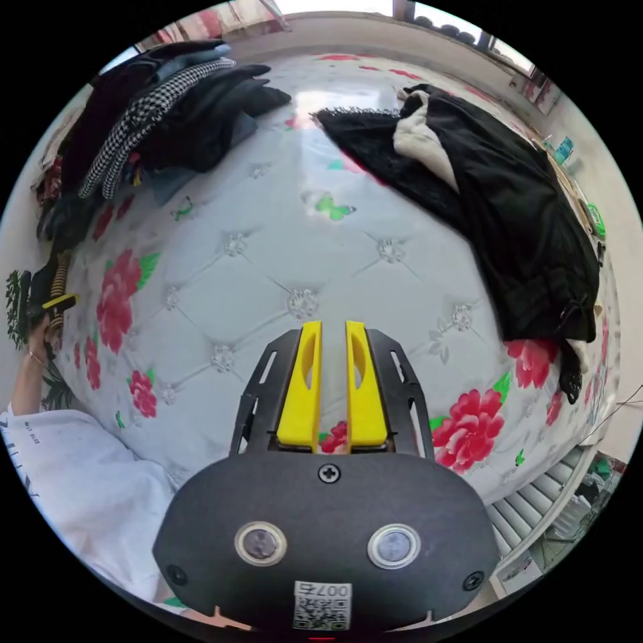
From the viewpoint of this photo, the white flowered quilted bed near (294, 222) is 24.9 cm away.
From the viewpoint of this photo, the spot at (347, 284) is 23.9 cm away.
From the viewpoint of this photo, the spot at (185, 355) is 24.5 cm away.
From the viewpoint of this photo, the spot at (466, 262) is 23.2 cm away.
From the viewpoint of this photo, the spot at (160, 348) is 24.9 cm away.
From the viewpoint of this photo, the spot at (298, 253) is 24.5 cm away.
